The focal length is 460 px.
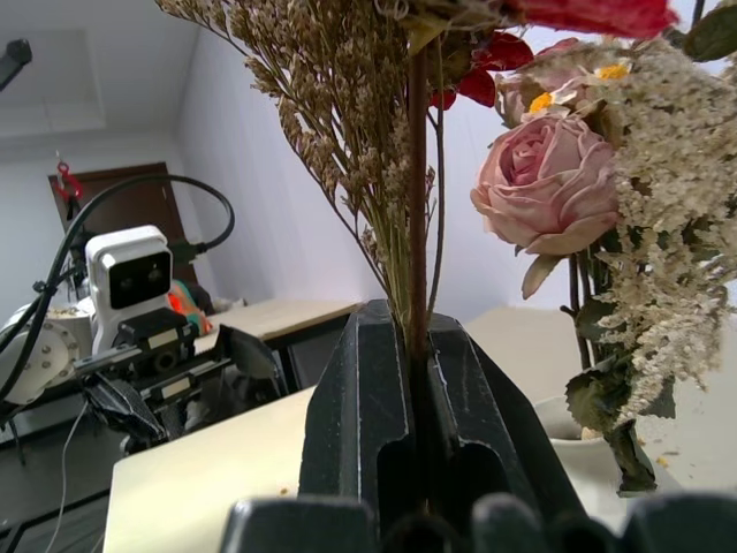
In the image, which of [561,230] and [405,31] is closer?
[405,31]

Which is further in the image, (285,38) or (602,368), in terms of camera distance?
(602,368)

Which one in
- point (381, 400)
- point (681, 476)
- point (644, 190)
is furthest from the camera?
point (681, 476)

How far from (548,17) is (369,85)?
0.032 meters

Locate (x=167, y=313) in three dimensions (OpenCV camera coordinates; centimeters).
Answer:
(-13.0, 2.5, 30.3)

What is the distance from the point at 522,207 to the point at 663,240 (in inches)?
1.67

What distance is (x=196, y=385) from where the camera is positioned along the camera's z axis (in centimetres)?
29.5

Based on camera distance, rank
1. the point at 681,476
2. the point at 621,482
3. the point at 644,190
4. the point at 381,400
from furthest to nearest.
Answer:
the point at 681,476, the point at 621,482, the point at 644,190, the point at 381,400

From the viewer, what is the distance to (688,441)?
383 millimetres

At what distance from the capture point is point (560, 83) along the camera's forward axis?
15.6cm

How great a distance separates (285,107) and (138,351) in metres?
0.238

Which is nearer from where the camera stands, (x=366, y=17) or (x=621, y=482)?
(x=366, y=17)

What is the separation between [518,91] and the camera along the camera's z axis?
166 mm

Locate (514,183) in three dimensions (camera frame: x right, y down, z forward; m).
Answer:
(0.051, -0.031, 0.153)

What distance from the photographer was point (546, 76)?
0.160m

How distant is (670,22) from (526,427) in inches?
2.56

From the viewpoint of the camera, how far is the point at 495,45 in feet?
0.262

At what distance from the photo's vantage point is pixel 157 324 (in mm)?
290

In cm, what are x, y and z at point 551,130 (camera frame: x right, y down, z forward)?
(6.1, -4.7, 14.6)

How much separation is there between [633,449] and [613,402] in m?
0.050

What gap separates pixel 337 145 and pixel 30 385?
1.135ft

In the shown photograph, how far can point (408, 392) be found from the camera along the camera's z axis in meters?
0.065

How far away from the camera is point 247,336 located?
298 millimetres
